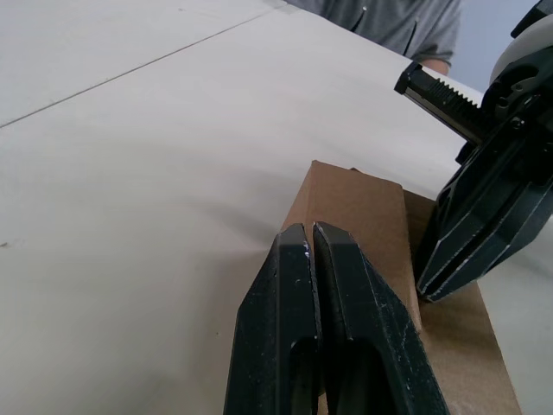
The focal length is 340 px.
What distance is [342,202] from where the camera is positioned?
0.384 feet

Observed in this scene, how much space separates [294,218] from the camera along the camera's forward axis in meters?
0.13

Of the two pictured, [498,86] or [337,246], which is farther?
[498,86]

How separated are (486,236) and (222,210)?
124 millimetres

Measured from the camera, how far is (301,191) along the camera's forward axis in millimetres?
131

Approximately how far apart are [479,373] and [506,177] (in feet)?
0.20

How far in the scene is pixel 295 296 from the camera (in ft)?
0.21

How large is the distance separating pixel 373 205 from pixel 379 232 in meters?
0.01

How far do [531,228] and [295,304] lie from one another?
0.09 meters

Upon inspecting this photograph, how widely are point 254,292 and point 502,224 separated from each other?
0.08 metres

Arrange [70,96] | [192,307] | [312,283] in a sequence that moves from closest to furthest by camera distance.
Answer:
[312,283] → [192,307] → [70,96]

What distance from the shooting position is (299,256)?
0.07m

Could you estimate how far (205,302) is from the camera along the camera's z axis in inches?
5.67

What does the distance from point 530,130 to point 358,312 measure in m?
0.10

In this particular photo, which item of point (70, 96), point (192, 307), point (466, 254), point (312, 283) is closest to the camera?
point (312, 283)

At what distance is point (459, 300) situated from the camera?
10.4 cm

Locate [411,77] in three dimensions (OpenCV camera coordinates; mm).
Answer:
(65, -63, 164)

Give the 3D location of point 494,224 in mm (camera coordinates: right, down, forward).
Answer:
(67, 6, 103)

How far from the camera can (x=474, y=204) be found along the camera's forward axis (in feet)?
0.35

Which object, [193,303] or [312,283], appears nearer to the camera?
[312,283]

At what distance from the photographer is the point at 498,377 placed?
0.302 feet

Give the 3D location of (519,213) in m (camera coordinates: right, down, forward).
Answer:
(0.075, 0.002, 0.104)

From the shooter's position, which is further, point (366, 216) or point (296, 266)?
point (366, 216)
